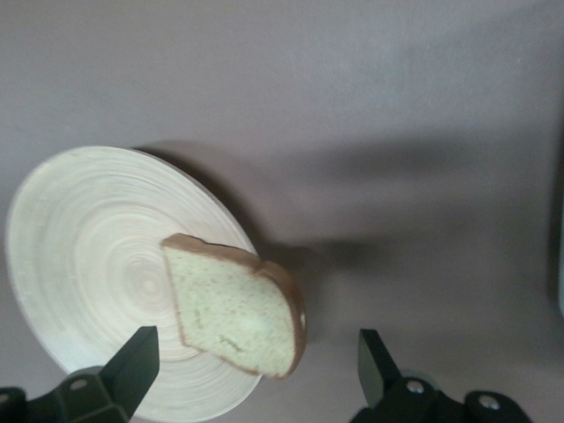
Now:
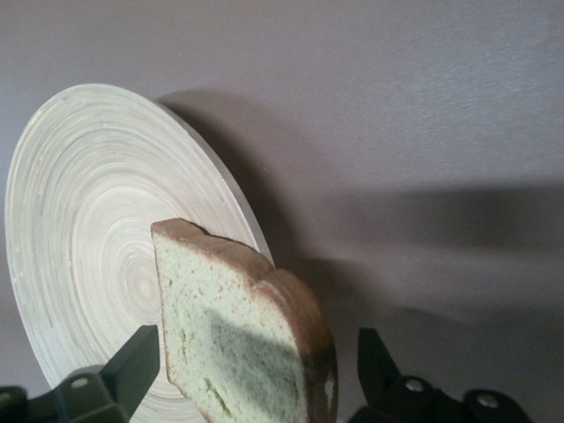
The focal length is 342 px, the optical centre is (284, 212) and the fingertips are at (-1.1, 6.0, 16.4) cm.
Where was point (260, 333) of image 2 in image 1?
[262, 298]
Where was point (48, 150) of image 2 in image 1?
[52, 191]
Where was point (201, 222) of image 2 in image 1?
[198, 235]
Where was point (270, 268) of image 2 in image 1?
[259, 260]
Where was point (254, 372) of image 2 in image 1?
[258, 320]
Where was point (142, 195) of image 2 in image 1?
[143, 219]
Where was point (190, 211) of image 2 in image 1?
[189, 228]
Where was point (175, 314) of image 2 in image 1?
[189, 298]
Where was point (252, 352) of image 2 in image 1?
[256, 310]
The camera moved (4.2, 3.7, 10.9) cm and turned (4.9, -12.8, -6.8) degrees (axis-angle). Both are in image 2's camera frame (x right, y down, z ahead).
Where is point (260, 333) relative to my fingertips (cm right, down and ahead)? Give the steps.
Same point in image 1: (262, 298)
Lens distortion: small
With the camera's turn undone = (262, 298) rotated by (-4.9, 12.8, 6.8) degrees = (327, 332)
Shift in x = 327 - 260 = 67 px
Pixels from centre = 327 - 284 = 43 px
Depth = (focal length * move right - pixels from centre * move ahead) / shift = (342 * 4.2 - 43 * 10.9) / 67 = (1436.4 - 468.7) / 67 = 967.7 / 67 = 14.4 cm
Right of the camera = (x - centre x) * depth / focal length = (260 - 284) * 14.4 / 342 = -1.0 cm
Down from the camera = (y - centre y) * depth / focal length = (333 - 212) * 14.4 / 342 = 5.1 cm
From the fingertips = (right, down, depth) - fingertips = (-1.0, 5.1, 14.4) - (-1.1, 6.0, 16.4) = (0.1, -0.9, -2.0) cm
Between the fingers? maybe
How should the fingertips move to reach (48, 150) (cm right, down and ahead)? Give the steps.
Same point in image 1: (52, 191)
Lens distortion: small
With the camera's turn undone = (52, 191) rotated by (-4.9, 12.8, 6.8) degrees = (153, 201)
Shift in x = 153 - 48 = 105 px
Pixels from centre = 153 - 284 = -131 px
Depth = (focal length * move right - pixels from centre * move ahead) / shift = (342 * 4.2 - (-131) * 10.9) / 105 = (1436.4 - (-1427.9)) / 105 = 2864.3 / 105 = 27.3 cm
Right of the camera ≈ -19.0 cm
Down from the camera ≈ -5.1 cm
From the fingertips = (right, down, depth) - fingertips = (-19.0, -5.1, 27.3) - (-1.1, 6.0, 16.4) = (-17.9, -11.1, 10.9) cm
Between the fingers? no
